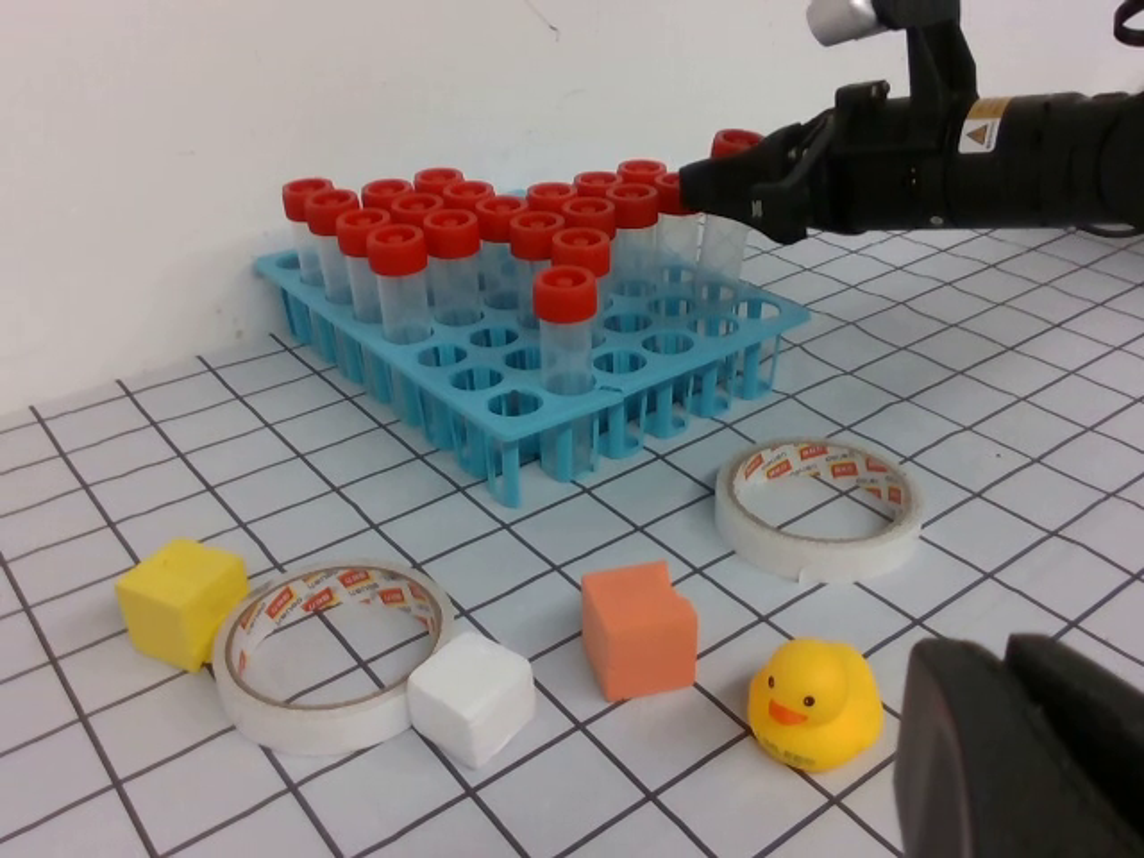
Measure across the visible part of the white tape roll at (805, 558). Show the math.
True size ≈ 9.3 cm
Opposite edges: (715, 511), (921, 511)
Size in pixels = 921 − 715 = 206 px
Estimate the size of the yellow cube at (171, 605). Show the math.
True size ≈ 4.9 cm
Opposite edges: (144, 653), (205, 546)
Size in pixels = √((205 − 144)² + (653 − 546)²) = 123 px
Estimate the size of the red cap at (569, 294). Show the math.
True size ≈ 2.9 cm
Opposite edges: (533, 294), (597, 294)
Size in pixels = 597 − 533 = 64 px
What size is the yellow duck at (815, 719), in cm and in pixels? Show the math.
True size ≈ 4.5 cm
Opposite edges: (815, 640), (815, 771)
Size in pixels = 771 − 640 = 131 px
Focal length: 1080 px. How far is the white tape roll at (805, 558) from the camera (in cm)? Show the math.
Depth = focal length × true size ÷ size in pixels = 1080 × 9.3 ÷ 206 = 48.8 cm
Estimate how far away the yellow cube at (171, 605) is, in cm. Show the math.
Depth = focal length × true size ÷ size in pixels = 1080 × 4.9 ÷ 123 = 43.0 cm
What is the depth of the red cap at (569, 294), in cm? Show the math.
Depth = focal length × true size ÷ size in pixels = 1080 × 2.9 ÷ 64 = 48.9 cm
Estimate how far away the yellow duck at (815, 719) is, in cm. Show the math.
Depth = focal length × true size ÷ size in pixels = 1080 × 4.5 ÷ 131 = 37.1 cm
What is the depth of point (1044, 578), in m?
0.48
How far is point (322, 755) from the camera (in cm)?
39.7
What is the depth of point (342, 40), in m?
0.67
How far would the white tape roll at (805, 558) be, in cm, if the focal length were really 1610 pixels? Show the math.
Depth = focal length × true size ÷ size in pixels = 1610 × 9.3 ÷ 206 = 72.7 cm
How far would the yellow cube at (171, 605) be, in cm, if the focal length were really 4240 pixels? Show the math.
Depth = focal length × true size ÷ size in pixels = 4240 × 4.9 ÷ 123 = 168.9 cm
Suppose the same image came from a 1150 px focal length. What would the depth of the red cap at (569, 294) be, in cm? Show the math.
Depth = focal length × true size ÷ size in pixels = 1150 × 2.9 ÷ 64 = 52.1 cm
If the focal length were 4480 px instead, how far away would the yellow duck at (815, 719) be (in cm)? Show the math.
Depth = focal length × true size ÷ size in pixels = 4480 × 4.5 ÷ 131 = 153.9 cm
